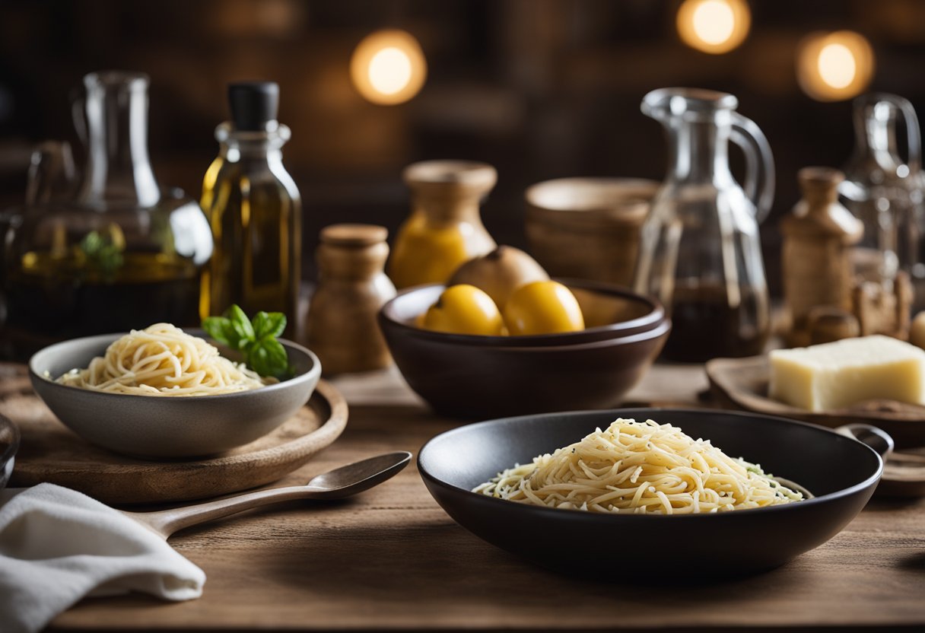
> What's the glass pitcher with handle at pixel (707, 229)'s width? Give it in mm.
101 mm
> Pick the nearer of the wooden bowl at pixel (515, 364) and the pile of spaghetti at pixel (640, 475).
the pile of spaghetti
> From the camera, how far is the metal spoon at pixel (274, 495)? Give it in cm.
102.0 cm
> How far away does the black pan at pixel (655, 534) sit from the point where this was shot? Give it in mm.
893 mm
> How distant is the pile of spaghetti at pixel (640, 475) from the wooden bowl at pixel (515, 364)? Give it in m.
0.249 m
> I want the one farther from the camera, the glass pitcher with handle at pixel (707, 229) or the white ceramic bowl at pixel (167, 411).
the glass pitcher with handle
